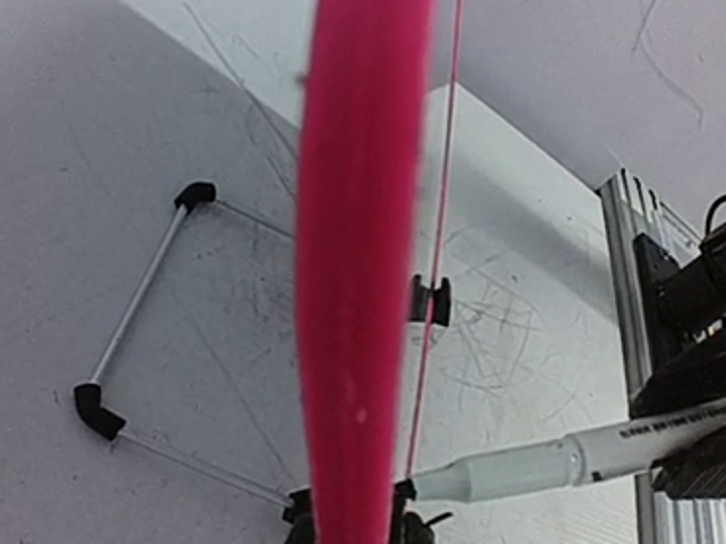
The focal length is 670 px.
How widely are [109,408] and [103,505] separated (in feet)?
0.14

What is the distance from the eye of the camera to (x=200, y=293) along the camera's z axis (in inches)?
13.19

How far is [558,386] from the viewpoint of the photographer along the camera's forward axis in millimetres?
469

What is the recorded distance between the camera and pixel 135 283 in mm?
315

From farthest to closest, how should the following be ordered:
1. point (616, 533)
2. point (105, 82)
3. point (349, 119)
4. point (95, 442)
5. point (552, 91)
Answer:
point (552, 91) → point (616, 533) → point (105, 82) → point (95, 442) → point (349, 119)

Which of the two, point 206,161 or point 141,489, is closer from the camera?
point 141,489

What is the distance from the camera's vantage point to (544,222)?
1.964 feet

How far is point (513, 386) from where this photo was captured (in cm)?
43.8

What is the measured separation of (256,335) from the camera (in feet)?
1.12

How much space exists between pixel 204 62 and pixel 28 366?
0.26 meters

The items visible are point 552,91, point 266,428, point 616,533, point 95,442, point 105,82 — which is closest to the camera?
point 95,442

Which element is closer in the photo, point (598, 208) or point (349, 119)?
point (349, 119)

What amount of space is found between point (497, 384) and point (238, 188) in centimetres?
20.6

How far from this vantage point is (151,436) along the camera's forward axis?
0.28m

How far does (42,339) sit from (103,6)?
254 mm

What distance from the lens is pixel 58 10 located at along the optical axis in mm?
381

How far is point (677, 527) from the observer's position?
1.433 feet

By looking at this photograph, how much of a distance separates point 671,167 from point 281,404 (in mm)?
573

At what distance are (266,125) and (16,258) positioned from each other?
0.20m

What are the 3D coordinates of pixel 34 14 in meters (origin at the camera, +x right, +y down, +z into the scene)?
(-0.208, -0.157, 0.367)

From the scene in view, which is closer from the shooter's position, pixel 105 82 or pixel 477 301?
pixel 105 82

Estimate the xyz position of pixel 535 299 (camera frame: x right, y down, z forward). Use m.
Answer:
(0.133, 0.023, 0.513)

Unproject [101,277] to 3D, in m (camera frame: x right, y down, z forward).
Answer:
(-0.124, 0.005, 0.305)
